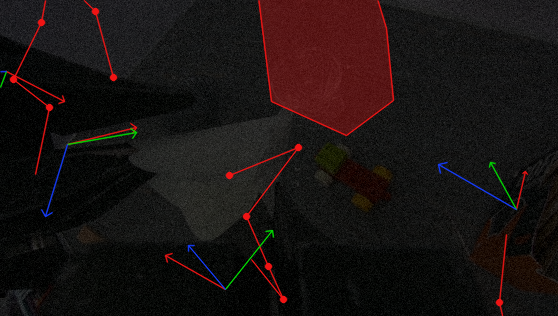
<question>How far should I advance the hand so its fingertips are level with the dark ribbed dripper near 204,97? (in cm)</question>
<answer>Measured along the approach axis, the fingertips are short of the dark ribbed dripper near 204,97 by 31.7cm.</answer>
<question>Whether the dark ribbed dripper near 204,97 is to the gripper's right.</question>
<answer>no</answer>
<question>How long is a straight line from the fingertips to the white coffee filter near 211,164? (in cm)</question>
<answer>Measured at the fingertips, my distance to the white coffee filter near 211,164 is 3.6cm.</answer>
